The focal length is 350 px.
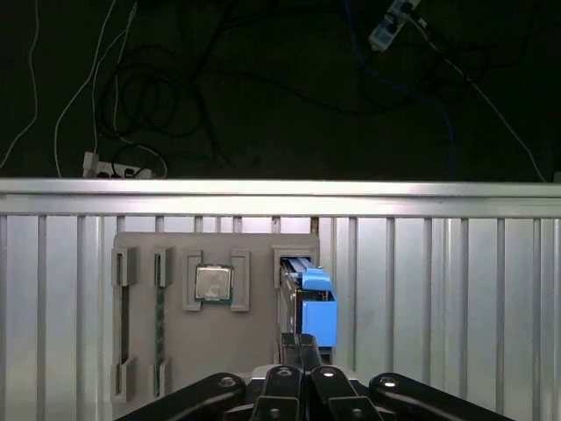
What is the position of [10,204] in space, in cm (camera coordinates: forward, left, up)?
(34.9, 27.6, 1.0)

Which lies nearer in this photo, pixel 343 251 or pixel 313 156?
pixel 343 251

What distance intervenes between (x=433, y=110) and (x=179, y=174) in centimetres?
91.0

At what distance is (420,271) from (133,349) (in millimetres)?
303

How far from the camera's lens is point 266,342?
34.9 cm

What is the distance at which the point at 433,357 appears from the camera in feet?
1.188

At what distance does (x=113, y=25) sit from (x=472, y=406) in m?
1.444

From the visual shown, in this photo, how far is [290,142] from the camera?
1.190 metres

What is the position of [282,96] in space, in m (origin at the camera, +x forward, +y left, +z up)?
(1.186, -0.007, 0.404)

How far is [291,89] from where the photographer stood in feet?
3.890

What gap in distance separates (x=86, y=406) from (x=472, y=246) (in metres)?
0.435

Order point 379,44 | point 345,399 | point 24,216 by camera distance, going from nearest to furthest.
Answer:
point 345,399 → point 24,216 → point 379,44

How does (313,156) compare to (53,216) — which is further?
(313,156)

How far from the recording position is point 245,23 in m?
1.176

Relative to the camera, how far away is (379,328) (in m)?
0.361

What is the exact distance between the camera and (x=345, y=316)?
35.9cm

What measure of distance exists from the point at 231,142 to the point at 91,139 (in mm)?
485

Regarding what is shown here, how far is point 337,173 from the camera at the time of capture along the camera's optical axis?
1.197 meters

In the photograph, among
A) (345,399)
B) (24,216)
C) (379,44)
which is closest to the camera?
(345,399)

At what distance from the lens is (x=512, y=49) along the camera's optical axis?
1.207 metres

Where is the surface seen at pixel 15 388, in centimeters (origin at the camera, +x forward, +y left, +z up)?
(34.9, 27.0, -17.7)

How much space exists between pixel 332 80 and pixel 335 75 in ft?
0.058

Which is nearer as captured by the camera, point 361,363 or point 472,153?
point 361,363
